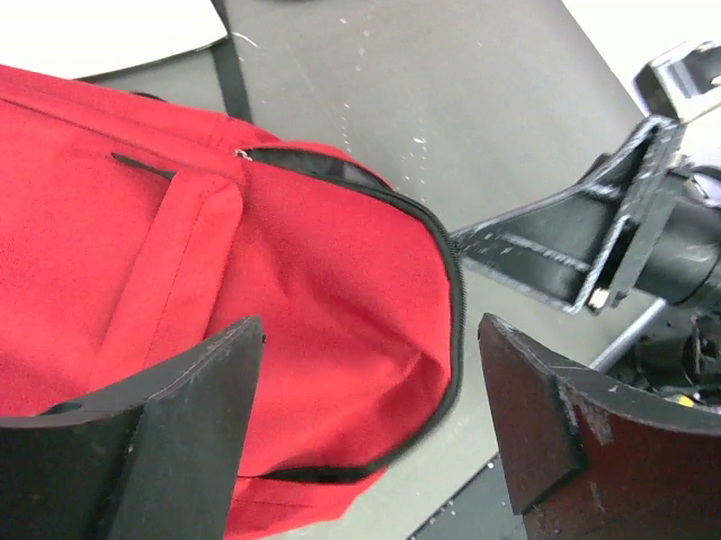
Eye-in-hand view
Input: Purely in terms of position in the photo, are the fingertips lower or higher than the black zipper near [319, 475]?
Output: Higher.
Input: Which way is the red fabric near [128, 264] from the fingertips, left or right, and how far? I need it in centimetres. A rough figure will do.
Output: Left 17cm.
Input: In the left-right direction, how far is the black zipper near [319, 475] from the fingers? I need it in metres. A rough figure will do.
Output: Left 0.04m.
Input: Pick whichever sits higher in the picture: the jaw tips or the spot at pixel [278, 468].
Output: The jaw tips.
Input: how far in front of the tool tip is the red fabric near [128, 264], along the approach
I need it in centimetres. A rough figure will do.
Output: Approx. 12cm.
